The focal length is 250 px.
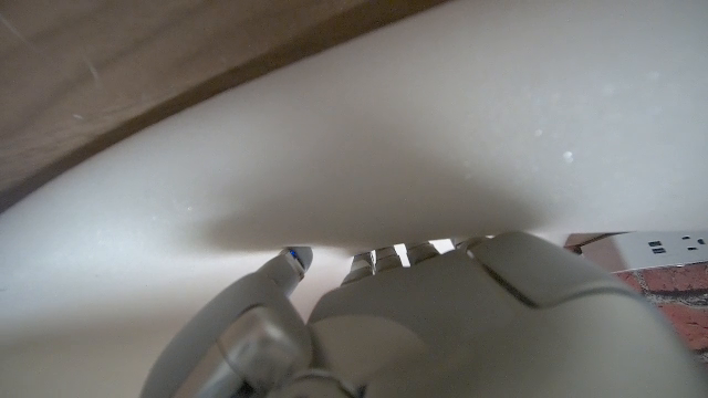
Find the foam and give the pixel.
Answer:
(443,122)

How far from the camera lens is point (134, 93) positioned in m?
0.073
